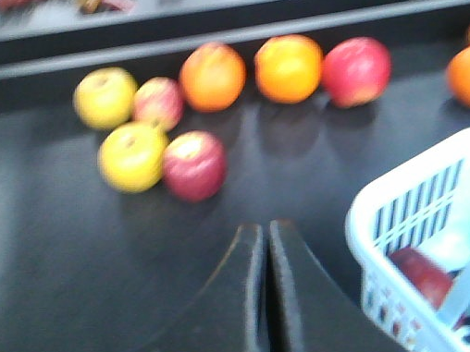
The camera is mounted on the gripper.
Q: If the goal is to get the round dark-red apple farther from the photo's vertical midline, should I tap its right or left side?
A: Left
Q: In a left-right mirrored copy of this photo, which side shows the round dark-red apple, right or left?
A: Left
